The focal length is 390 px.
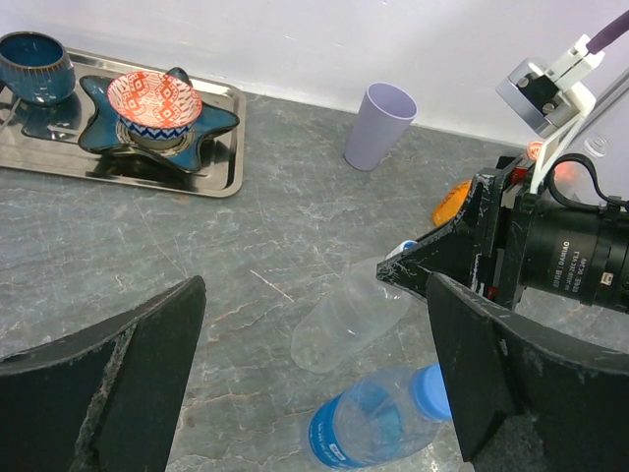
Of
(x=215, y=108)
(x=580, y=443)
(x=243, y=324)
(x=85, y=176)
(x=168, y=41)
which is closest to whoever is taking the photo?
(x=580, y=443)

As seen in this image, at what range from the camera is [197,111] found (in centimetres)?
52.8

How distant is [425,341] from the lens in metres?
0.513

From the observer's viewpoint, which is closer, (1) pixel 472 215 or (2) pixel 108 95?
(1) pixel 472 215

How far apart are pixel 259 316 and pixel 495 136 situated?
0.755 metres

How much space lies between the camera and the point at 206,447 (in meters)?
0.365

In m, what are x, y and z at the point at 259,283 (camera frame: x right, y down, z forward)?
(-0.076, 0.058, 0.483)

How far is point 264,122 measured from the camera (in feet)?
2.173

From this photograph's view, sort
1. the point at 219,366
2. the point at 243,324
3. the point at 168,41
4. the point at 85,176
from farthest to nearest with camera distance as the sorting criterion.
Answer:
the point at 168,41, the point at 85,176, the point at 243,324, the point at 219,366

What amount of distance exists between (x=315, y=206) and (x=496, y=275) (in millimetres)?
373

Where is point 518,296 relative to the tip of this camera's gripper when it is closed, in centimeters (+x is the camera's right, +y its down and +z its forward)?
(12.4, 1.8, 8.7)

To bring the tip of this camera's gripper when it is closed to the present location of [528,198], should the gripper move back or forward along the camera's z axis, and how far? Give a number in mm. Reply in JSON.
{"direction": "forward", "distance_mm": 61}

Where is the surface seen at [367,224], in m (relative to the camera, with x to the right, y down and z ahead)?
(0.073, -0.020, 0.601)

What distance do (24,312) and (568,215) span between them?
1.564 feet

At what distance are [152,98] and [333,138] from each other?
1.006ft

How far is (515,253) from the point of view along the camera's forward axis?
22.0 centimetres

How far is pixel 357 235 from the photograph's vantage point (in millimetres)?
582

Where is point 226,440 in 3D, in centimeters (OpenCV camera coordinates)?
(-9.2, 19.9, 37.4)

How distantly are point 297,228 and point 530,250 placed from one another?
364mm

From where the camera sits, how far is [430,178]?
2.375ft

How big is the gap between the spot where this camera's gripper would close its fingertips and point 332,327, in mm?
225

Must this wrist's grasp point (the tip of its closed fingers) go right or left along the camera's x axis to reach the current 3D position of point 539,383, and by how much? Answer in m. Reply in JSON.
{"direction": "right", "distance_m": 0.045}

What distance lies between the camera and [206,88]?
66.2cm

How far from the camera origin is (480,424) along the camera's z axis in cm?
10.2

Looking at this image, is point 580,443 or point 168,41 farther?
point 168,41

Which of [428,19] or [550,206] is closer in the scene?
[550,206]

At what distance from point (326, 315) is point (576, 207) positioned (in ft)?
0.727
